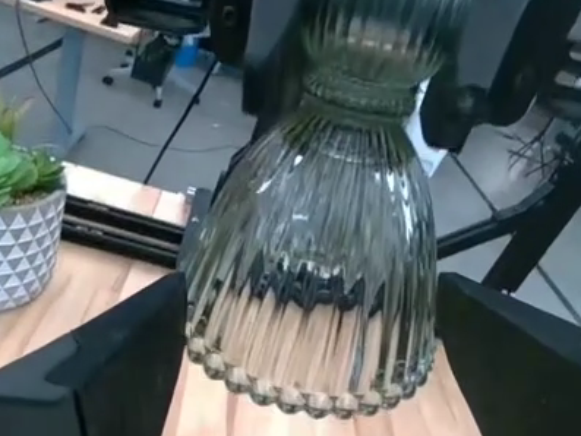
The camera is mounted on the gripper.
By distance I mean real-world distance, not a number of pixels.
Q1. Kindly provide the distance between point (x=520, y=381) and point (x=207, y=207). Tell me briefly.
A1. 667 mm

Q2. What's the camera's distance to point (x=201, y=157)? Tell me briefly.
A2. Around 2886 mm.

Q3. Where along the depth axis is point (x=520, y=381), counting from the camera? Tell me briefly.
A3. Close to 78 mm.

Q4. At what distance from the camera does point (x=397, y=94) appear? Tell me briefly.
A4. Roughly 98 mm from the viewpoint.

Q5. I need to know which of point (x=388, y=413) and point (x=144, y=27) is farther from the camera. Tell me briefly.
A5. The more distant is point (x=388, y=413).

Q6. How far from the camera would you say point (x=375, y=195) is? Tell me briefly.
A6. The camera is 97 mm from point (x=375, y=195).

